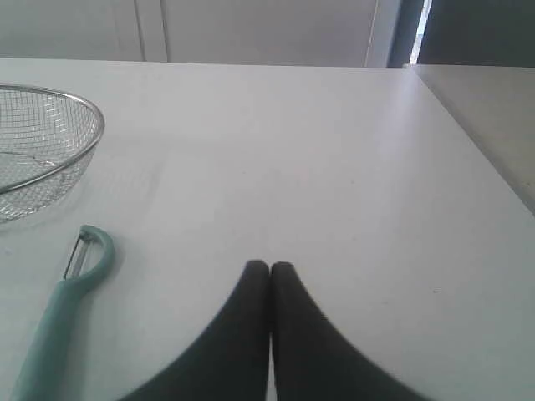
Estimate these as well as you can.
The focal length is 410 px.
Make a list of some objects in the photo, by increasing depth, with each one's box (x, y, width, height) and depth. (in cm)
- green peeler: [11, 226, 104, 175], 23.7 cm
- metal mesh strainer: [0, 84, 104, 139], 44.7 cm

